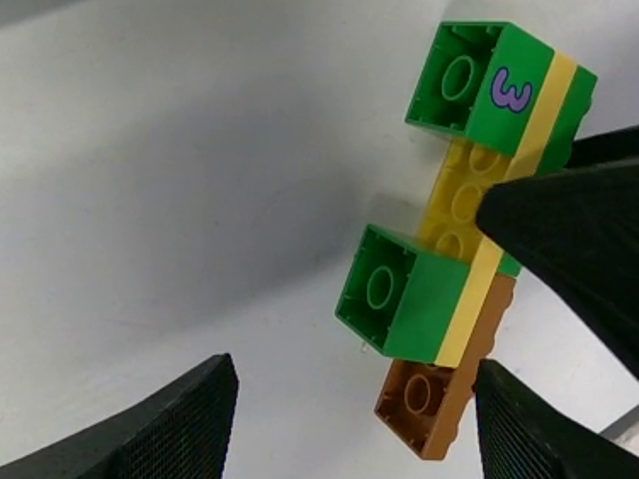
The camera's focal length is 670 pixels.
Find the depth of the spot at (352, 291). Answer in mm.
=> 196
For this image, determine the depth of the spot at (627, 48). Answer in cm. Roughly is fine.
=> 23
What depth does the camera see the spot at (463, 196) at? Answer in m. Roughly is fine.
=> 0.19
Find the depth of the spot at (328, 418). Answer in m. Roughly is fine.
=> 0.22
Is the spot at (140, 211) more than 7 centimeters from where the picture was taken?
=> yep
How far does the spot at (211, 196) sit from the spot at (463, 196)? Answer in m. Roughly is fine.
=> 0.07
